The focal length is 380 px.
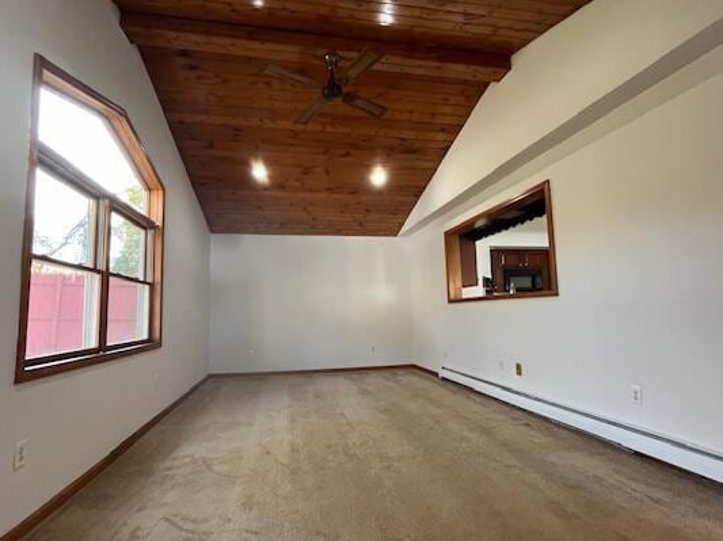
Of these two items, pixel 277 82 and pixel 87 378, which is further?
pixel 277 82

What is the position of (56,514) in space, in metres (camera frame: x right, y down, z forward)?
(-1.48, 1.18, 1.74)

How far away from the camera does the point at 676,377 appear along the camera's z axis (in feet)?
7.77

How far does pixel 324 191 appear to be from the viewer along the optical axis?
5.29 meters

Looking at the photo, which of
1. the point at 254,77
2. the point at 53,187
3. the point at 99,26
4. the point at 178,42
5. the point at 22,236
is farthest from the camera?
the point at 254,77

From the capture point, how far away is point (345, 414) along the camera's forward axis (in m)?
3.58

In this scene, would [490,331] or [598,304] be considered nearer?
[598,304]

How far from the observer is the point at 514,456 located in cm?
252

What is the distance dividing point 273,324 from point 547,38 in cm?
502

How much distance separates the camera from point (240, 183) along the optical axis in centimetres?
493

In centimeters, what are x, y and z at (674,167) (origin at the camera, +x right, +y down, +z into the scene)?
(189, -62, 241)

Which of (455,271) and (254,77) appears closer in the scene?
(254,77)

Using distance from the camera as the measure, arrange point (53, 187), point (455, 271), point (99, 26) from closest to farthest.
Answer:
point (53, 187) → point (99, 26) → point (455, 271)

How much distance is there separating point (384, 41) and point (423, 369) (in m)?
4.63

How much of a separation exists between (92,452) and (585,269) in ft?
12.0

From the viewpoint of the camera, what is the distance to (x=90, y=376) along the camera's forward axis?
2.21 meters

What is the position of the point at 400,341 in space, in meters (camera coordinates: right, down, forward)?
(0.67, 1.24, 6.64)

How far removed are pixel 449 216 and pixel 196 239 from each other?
349 cm

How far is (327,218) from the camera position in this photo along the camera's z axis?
5.96 m

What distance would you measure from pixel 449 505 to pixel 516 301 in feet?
8.16

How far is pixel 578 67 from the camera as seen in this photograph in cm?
281

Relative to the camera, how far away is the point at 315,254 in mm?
6435

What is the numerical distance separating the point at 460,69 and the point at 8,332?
3.82 m
